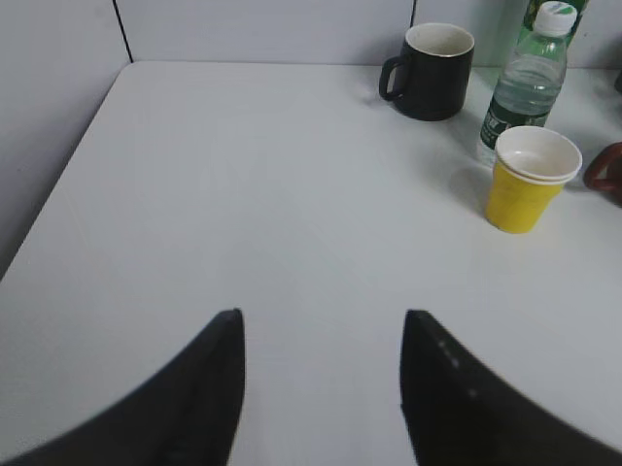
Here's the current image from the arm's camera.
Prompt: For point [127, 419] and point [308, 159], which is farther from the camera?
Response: point [308, 159]

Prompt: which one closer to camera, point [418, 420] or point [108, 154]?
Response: point [418, 420]

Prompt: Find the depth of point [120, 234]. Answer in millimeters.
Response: 453

